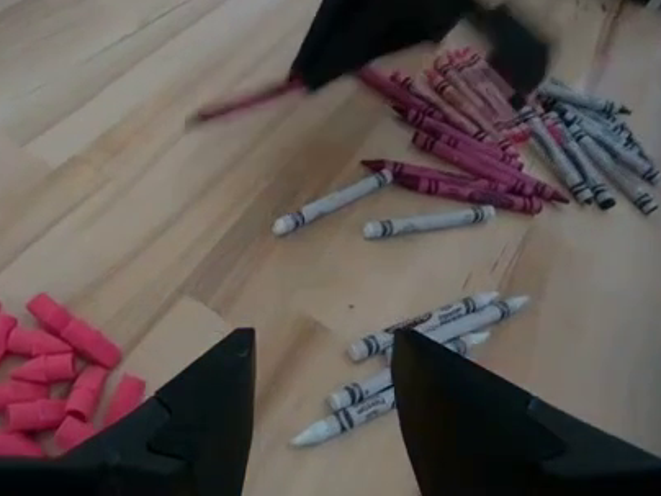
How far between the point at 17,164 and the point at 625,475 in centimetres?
28.3

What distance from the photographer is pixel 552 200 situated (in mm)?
346

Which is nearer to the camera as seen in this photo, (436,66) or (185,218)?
(185,218)

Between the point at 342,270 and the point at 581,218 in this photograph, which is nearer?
the point at 342,270

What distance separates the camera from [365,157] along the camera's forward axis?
325mm

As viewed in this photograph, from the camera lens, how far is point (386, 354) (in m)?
0.25

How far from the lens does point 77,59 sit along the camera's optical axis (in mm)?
306

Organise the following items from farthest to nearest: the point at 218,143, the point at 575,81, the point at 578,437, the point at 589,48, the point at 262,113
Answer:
1. the point at 589,48
2. the point at 575,81
3. the point at 262,113
4. the point at 218,143
5. the point at 578,437

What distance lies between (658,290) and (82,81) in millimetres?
359

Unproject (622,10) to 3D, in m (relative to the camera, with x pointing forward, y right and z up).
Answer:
(0.529, 0.272, 0.222)

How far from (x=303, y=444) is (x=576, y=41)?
16.57 inches

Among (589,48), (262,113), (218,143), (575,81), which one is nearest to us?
(218,143)

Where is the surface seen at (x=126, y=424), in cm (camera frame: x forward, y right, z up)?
(6.3, -2.5, -2.2)

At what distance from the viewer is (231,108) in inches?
12.51

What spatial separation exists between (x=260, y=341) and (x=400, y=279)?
0.274 feet

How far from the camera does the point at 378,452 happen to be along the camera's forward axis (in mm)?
226

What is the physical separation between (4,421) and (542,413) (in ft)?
0.64

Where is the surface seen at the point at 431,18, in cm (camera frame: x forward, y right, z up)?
(27.5, 5.0, 11.5)

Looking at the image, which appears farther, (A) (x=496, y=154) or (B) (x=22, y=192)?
(A) (x=496, y=154)

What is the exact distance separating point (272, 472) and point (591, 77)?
1.309 feet

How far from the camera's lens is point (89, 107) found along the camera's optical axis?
28.8 cm

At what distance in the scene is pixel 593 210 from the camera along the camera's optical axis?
0.35 meters

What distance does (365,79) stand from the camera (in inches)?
14.46
